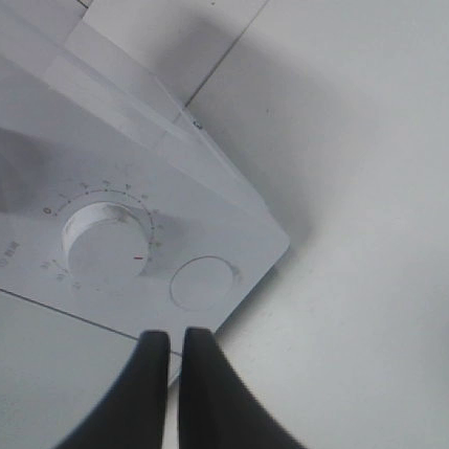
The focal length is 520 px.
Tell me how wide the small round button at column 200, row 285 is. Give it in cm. 3.4 centimetres.
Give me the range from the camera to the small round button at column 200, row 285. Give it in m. 0.271 metres.
